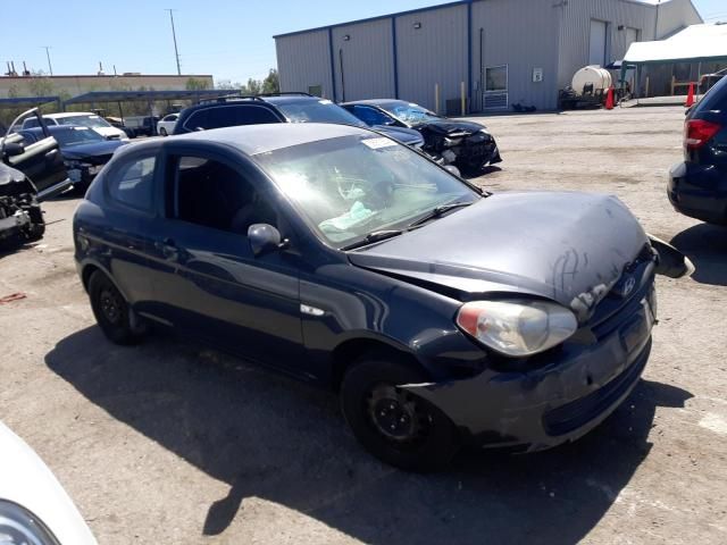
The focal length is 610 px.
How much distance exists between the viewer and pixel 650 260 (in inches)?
134

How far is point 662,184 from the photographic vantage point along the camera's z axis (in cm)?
944

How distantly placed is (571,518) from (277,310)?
1.77m

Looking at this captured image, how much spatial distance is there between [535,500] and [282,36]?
46.4m

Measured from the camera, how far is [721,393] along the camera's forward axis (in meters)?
3.49

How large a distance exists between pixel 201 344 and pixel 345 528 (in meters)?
1.76

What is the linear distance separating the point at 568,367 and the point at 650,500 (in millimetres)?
744

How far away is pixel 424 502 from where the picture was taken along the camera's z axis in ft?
9.23

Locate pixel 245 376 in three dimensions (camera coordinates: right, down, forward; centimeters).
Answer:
(-83, 73, 425)

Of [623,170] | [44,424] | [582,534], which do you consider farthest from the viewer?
[623,170]

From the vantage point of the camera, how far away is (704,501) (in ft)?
8.75

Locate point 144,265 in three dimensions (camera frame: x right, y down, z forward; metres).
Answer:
(-1.53, -0.05, 4.23)

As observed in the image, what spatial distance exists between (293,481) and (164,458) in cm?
81

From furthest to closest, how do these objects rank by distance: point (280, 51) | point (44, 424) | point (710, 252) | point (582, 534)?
point (280, 51)
point (710, 252)
point (44, 424)
point (582, 534)

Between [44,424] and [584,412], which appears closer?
[584,412]

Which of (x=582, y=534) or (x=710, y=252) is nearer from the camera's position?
(x=582, y=534)

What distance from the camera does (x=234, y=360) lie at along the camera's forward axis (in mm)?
4492

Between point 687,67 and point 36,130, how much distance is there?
4309 cm

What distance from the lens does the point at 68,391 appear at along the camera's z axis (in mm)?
4289

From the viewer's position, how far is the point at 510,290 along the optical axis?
2643 mm

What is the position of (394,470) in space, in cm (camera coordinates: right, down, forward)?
(16, 100, 304)

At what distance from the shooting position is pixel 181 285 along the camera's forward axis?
3943mm

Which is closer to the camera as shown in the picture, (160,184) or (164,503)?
(164,503)
